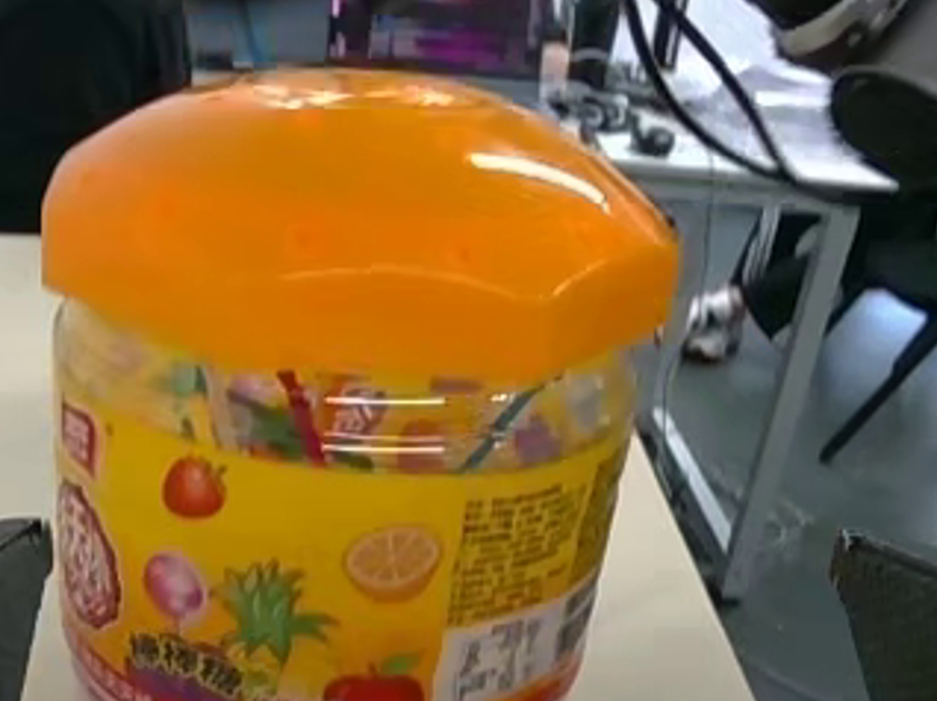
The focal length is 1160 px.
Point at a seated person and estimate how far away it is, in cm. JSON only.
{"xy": [110, 16], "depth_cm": 95.5}
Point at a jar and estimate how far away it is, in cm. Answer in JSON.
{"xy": [343, 490], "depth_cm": 19.7}
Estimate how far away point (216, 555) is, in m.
0.208
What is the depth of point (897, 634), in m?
0.092
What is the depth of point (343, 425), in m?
0.193
